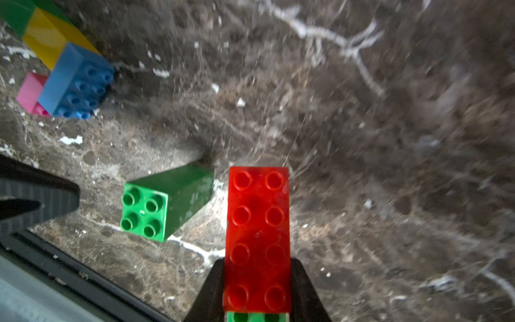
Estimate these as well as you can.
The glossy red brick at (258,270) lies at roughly 83 mm from the camera.
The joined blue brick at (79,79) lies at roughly 166 mm from the camera.
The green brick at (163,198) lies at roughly 115 mm from the camera.
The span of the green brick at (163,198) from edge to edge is 41 mm.
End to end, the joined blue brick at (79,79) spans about 65 mm.
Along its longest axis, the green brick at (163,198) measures 79 mm.
